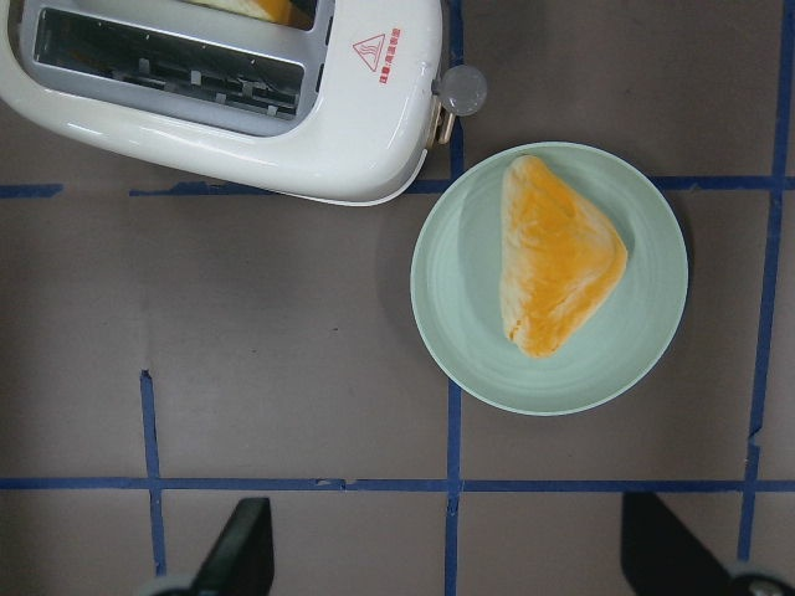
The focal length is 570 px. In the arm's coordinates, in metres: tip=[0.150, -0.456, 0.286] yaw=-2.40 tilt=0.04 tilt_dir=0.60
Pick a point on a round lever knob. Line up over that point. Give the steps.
Round lever knob: at (463, 87)
Going straight down, the gripper lands at: (431, 345)
Gap right in the image ≈ 0.016 m
Gap up in the image ≈ 0.151 m
Image right, in the arm's axes = (cos(yaw), sin(yaw)) = (cos(-2.40), sin(-2.40)) = (-0.737, -0.675)
Image up, in the arm's axes = (-sin(yaw), cos(yaw)) = (0.675, -0.737)
Move = gap right · image right + gap up · image up = 0.016 · (-0.737, -0.675) + 0.151 · (0.675, -0.737) = (0.090, -0.122) m
New position = tip + move = (0.150, -0.456) + (0.090, -0.122) = (0.240, -0.578) m
Distance to move = √(0.090² + (-0.122)²) = 0.152 m
Already lined up (within 0.02 m)? 0.152 ≥ 0.02, so no
